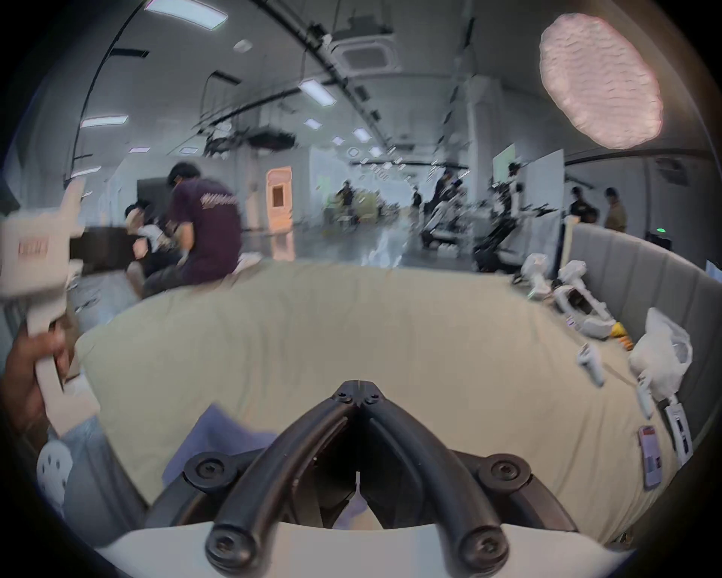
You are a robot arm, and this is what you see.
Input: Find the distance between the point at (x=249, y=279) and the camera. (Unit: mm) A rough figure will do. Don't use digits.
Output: Eight hundred seventy-three millimetres
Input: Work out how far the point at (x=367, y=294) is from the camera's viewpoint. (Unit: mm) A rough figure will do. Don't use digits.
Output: Seven hundred twenty-five millimetres
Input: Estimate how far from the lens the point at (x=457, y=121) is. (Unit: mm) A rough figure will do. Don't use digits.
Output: Four thousand nine hundred seventy-four millimetres
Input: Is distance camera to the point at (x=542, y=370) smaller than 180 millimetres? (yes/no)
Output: No
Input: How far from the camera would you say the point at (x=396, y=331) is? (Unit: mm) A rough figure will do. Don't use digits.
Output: Five hundred sixteen millimetres
